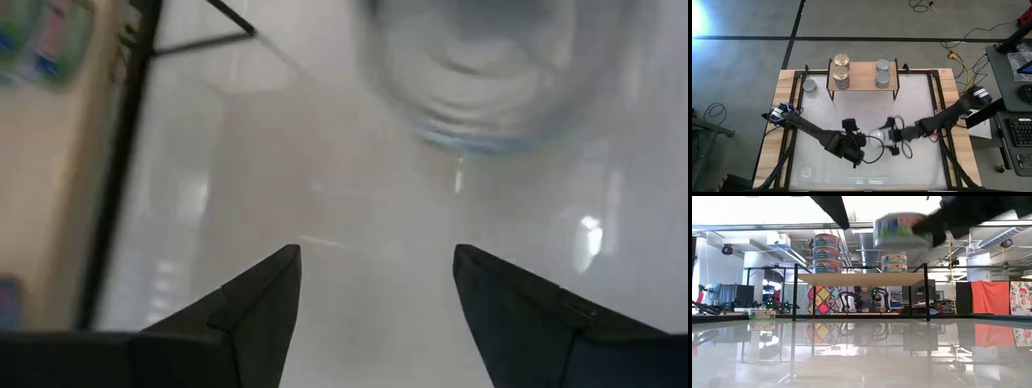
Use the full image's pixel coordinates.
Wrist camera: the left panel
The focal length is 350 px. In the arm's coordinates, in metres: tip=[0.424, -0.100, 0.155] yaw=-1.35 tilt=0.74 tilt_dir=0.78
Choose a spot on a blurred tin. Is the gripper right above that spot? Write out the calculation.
Blurred tin: pixel (494, 75)
Going straight down, the gripper lands at: (460, 276)
Error right in the image ≈ 0.039 m
Error up in the image ≈ 0.148 m
Image right, in the arm's axes = (cos(yaw), sin(yaw)) = (cos(-1.35), sin(-1.35)) = (0.219, -0.976)
Image up, in the arm's axes = (-sin(yaw), cos(yaw)) = (0.976, 0.219)
Move = error right × image right + error up × image up = 0.039 × (0.219, -0.976) + 0.148 × (0.976, 0.219) = (0.153, -0.006) m
Target = tip + move = (0.424, -0.100) + (0.153, -0.006) = (0.577, -0.106) m
Distance to move = √(0.153² + (-0.006)²) = 0.153 m
Lined up (within 0.02 m)? 0.153 ≥ 0.02, so no
